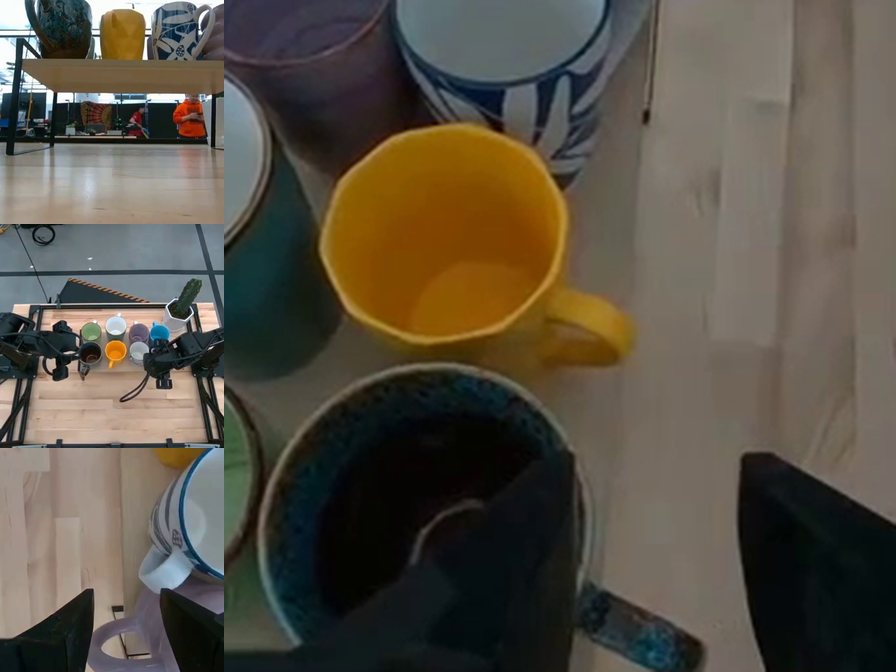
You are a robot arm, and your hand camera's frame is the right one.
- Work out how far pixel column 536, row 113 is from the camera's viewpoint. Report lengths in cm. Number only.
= 34.1
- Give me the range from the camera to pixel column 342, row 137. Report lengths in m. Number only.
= 0.380
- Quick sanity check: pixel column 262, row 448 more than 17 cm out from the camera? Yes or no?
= yes
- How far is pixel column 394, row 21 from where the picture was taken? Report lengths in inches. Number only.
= 13.3
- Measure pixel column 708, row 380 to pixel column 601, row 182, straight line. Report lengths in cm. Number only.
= 16.2
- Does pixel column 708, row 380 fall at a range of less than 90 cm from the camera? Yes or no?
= yes
